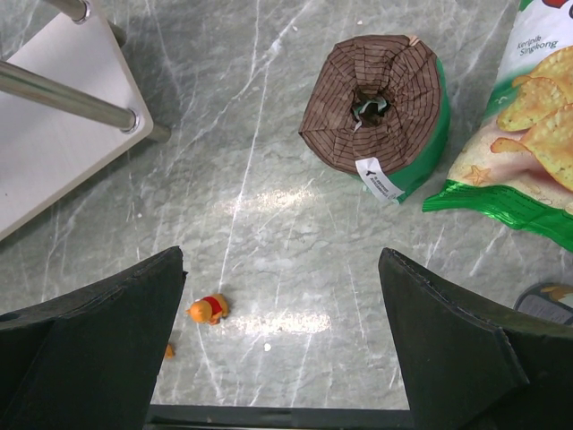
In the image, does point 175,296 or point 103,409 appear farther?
point 175,296

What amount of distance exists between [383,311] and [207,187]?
0.260m

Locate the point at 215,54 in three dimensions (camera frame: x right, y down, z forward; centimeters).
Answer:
(-10.0, -20.4, 45.0)

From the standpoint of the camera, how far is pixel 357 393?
39.3cm

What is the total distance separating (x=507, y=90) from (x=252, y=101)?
0.891ft

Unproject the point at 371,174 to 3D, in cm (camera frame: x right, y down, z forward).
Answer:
(6.3, -3.1, 28.5)

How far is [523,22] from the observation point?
11.88 inches

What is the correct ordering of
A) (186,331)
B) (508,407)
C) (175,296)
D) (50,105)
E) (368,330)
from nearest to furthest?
(508,407)
(175,296)
(50,105)
(368,330)
(186,331)

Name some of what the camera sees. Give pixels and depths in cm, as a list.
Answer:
- brown-and-green cylinder (376,102): 30.2 cm
- green snack bag (528,117): 27.1 cm

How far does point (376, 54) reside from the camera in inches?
10.90

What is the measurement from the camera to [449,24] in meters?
0.371

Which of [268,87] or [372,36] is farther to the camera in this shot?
[268,87]

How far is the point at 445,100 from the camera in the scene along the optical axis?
0.288 meters

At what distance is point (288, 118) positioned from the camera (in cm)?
42.0

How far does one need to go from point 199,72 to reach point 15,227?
32.4cm

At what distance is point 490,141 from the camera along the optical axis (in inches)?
11.39

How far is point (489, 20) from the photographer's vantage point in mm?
360

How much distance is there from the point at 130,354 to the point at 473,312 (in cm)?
9.2
